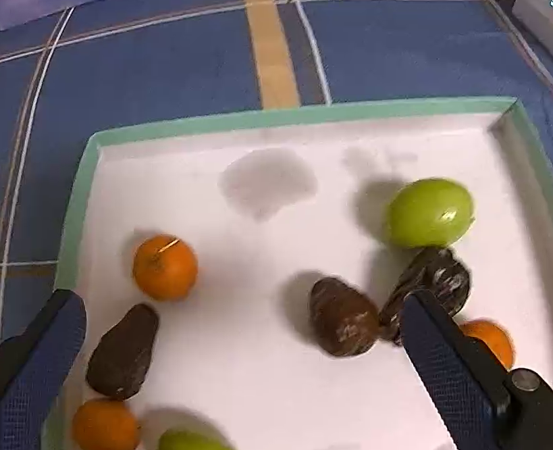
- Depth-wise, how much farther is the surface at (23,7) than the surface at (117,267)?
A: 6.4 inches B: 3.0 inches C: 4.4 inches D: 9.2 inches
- C
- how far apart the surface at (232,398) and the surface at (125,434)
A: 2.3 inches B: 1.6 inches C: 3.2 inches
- A
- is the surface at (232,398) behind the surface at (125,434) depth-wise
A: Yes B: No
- A
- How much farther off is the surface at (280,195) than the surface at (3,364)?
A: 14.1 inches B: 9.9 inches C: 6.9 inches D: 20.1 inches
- C
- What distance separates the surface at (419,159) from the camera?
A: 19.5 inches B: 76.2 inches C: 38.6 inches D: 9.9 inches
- D
